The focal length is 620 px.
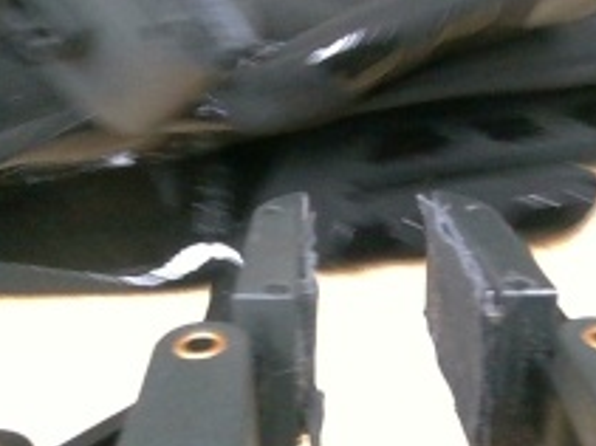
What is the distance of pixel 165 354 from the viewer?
6.7 centimetres

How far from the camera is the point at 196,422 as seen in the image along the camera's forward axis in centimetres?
5.6

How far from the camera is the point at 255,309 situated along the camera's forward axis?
2.88 inches

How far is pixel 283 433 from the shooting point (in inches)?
2.94

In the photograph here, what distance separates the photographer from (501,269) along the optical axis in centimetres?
7.7

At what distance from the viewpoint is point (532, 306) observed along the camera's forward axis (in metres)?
0.072

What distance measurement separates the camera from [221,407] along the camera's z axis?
0.058 m

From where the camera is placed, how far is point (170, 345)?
0.068 metres
